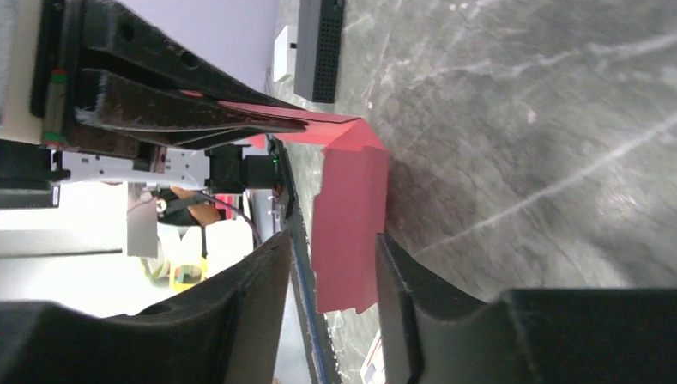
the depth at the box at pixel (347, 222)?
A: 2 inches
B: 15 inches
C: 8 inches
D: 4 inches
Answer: C
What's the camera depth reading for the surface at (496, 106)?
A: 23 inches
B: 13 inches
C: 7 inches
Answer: C
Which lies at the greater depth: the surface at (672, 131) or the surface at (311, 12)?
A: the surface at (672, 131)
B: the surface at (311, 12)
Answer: B
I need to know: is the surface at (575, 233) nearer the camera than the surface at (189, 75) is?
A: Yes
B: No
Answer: A
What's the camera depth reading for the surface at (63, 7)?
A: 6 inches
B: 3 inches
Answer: A
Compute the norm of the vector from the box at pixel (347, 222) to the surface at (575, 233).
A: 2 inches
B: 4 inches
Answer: B
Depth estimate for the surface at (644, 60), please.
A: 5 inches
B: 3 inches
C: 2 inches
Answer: A
